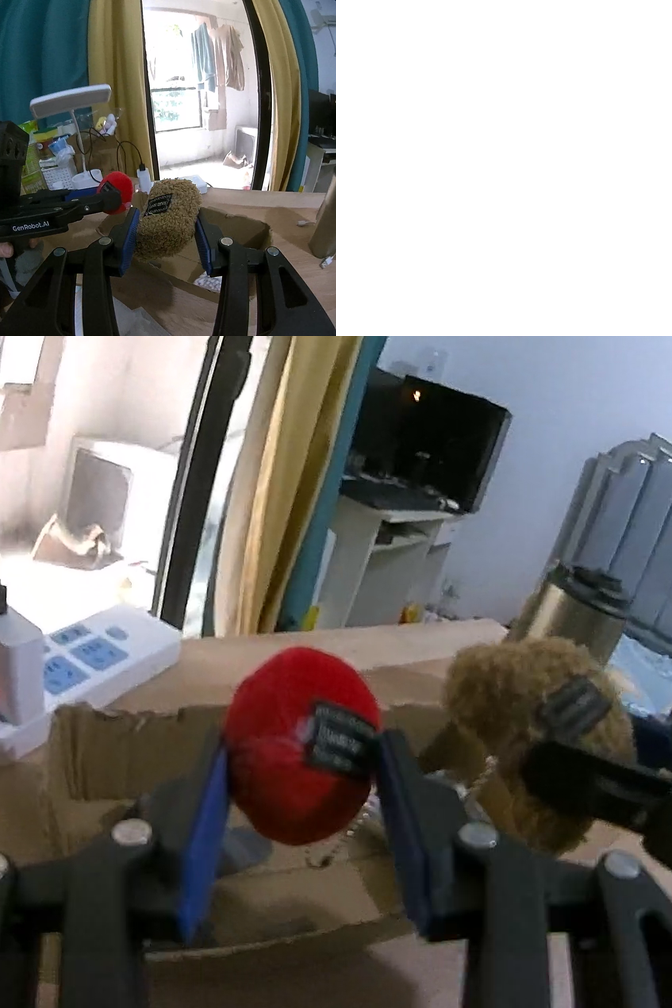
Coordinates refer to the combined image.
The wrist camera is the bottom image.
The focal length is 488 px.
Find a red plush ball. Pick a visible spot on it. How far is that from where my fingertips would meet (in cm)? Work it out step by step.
Where the fingertips would meet: pixel (300, 748), depth ≈ 13.1 cm
Red plush ball: pixel (296, 753), depth ≈ 10.6 cm
Forward = object depth - fingertip depth = 10.6 - 13.1 = -2.5 cm
Right of the fingertips ≈ -0.1 cm
Down from the fingertips ≈ -0.5 cm
Total distance = sqrt(forward^2 + right^2 + down^2) = sqrt((-2.5)^2 + (-0.1)^2 + (-0.5)^2) = 2.6 cm
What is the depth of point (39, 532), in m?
2.181
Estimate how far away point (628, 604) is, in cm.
35.3
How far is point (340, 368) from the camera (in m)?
0.925
